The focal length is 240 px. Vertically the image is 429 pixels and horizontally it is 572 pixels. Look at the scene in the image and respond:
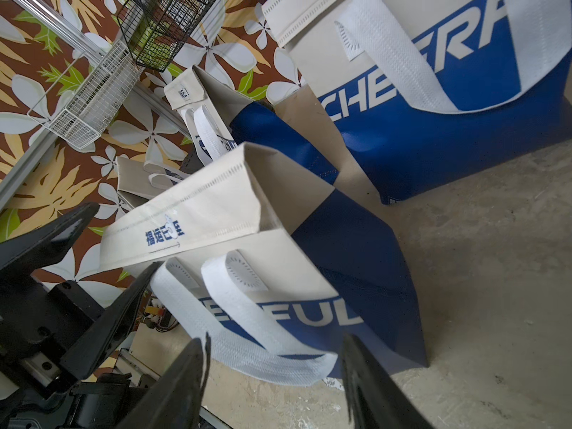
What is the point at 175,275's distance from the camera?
16.9cm

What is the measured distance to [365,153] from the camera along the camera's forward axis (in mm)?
272

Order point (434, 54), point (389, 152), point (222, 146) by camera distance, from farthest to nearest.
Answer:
point (222, 146) → point (389, 152) → point (434, 54)

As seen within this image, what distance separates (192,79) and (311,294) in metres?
0.262

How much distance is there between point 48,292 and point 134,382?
525mm

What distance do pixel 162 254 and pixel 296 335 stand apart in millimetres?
108

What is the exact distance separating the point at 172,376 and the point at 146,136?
0.933 metres

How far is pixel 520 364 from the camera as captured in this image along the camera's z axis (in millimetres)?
209

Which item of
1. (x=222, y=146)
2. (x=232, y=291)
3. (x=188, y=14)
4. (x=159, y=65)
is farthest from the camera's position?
(x=159, y=65)

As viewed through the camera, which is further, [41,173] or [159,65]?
[159,65]

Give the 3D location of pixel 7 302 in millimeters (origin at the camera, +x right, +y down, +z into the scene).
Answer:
(-191, 56, 153)

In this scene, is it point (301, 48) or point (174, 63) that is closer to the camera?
point (301, 48)

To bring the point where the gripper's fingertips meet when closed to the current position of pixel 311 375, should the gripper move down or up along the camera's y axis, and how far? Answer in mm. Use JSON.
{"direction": "down", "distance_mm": 58}

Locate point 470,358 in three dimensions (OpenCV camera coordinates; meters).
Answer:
(0.165, 0.121, 0.228)

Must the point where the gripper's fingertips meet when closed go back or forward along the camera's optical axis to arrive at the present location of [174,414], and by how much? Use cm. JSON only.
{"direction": "back", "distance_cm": 2.9}

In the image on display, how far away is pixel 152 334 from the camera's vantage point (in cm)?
60.5

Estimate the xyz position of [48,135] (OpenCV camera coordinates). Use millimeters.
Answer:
(-629, -194, 594)

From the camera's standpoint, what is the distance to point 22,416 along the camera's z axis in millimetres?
331

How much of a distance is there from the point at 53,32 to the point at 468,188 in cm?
105.8

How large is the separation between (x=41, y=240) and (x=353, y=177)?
386 millimetres

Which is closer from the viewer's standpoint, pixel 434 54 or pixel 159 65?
pixel 434 54

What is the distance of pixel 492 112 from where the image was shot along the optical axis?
213 mm

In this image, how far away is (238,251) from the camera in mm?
124

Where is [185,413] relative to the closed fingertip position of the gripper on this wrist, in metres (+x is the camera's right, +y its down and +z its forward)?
(-0.027, 0.009, -0.020)

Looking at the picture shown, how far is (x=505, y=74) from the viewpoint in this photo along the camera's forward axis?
7.49 inches

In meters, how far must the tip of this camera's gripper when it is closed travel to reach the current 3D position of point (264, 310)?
0.043

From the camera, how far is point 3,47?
0.565m
